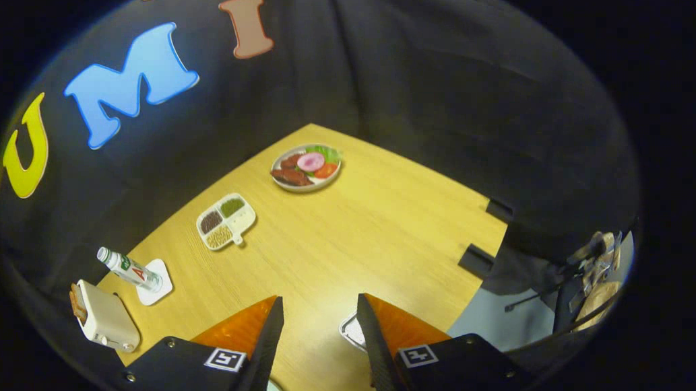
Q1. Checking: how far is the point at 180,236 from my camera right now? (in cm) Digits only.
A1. 49.7

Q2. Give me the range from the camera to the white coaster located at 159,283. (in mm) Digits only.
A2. 356

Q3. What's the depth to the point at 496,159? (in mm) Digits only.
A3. 675

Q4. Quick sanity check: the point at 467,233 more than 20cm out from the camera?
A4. Yes

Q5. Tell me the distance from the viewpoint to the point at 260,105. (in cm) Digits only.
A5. 69.3

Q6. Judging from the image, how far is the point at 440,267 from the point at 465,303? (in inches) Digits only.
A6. 4.0

